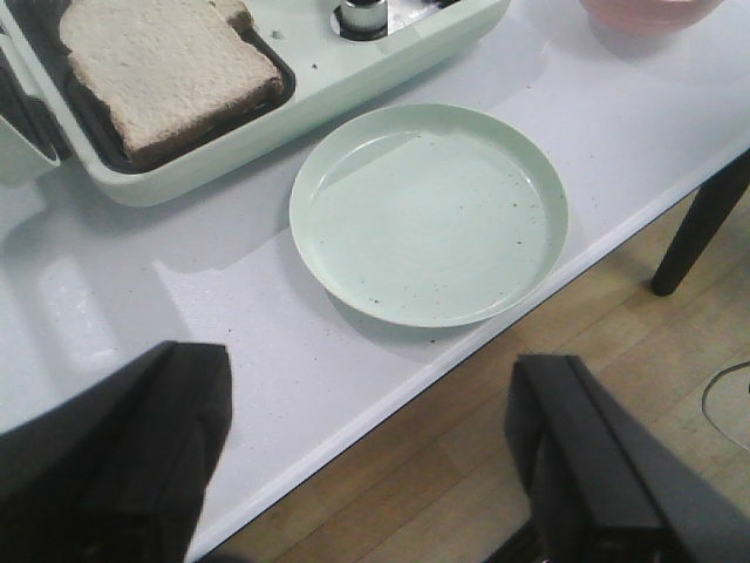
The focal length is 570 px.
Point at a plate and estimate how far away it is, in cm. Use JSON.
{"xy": [428, 210], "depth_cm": 39.9}
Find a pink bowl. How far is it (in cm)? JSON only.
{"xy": [649, 20], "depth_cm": 45.1}
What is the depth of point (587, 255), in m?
0.383
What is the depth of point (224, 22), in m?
0.388
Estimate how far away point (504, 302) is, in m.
0.355
